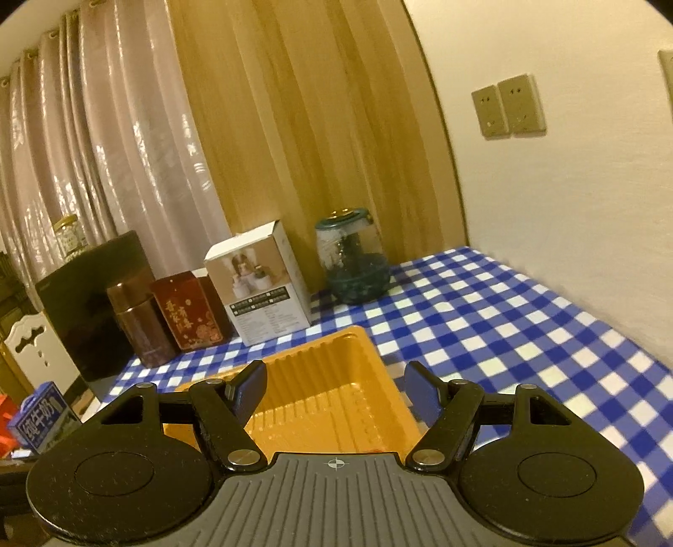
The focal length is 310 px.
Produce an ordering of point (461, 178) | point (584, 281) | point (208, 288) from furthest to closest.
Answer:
point (461, 178) → point (208, 288) → point (584, 281)

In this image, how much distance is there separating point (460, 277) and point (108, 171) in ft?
5.50

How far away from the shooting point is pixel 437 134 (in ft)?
1.98

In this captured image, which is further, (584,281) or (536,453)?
(584,281)

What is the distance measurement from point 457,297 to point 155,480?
1.722 ft

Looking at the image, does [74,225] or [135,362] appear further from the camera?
[74,225]

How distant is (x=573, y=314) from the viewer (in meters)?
0.35

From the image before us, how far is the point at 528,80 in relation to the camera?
0.30 metres

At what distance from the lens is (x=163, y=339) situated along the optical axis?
0.58 metres

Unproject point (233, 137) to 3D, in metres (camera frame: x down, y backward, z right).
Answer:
(-0.308, -0.558, -0.206)

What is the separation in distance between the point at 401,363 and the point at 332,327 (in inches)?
6.76

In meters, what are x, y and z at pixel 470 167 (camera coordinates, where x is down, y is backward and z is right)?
(-0.254, -0.573, 0.278)

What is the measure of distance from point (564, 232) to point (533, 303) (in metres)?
0.12

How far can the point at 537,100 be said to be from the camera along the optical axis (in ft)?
1.01

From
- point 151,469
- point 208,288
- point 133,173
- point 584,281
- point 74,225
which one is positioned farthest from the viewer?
point 133,173

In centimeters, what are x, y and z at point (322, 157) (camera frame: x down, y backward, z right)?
(-26.8, -59.8, -2.6)

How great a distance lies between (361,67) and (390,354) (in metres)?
0.56

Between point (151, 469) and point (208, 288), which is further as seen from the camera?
point (208, 288)

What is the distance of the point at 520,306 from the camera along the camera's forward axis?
16.61 inches

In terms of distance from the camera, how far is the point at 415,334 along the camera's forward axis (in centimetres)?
45.5

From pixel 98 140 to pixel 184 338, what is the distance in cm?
138.8

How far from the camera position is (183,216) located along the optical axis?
1411 millimetres

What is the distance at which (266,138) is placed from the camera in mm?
569
